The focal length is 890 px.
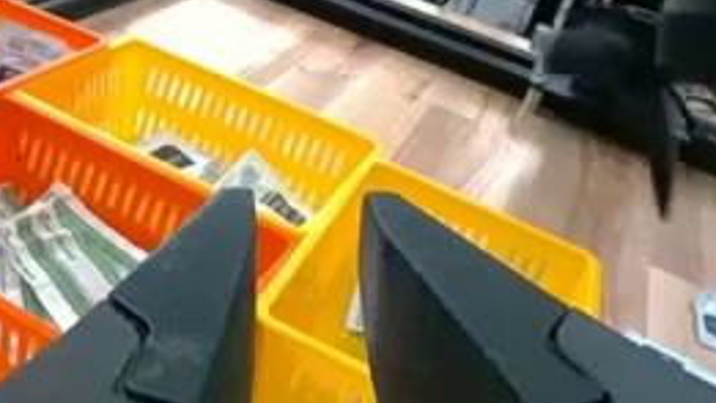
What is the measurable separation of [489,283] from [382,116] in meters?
0.525

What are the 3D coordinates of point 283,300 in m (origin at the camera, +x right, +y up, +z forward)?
(-0.029, -0.037, 0.348)

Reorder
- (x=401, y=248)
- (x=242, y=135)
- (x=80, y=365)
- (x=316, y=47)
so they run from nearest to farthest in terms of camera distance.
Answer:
(x=80, y=365), (x=401, y=248), (x=242, y=135), (x=316, y=47)

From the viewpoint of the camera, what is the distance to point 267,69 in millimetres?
618

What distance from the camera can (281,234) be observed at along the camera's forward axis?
0.360 metres

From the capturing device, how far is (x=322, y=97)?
1.978 ft

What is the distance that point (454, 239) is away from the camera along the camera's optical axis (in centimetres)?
9.4

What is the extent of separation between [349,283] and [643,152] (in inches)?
13.39

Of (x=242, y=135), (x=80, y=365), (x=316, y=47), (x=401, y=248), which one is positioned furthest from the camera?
(x=316, y=47)

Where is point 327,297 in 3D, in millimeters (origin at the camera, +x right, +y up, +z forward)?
(-15, -41, 401)

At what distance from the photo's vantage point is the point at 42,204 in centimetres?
36.5

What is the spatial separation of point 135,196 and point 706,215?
399mm

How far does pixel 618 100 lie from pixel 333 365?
429 millimetres

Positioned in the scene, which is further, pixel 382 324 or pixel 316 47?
pixel 316 47

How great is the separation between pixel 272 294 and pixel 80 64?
18.4cm

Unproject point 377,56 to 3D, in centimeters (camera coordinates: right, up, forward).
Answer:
(1.4, 11.4, 69.5)

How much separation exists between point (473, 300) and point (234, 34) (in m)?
0.599

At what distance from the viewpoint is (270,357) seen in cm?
31.1

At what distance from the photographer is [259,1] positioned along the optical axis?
727 millimetres

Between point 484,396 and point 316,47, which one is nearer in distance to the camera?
point 484,396

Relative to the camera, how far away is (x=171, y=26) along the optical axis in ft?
2.093

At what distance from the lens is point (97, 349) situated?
0.218ft
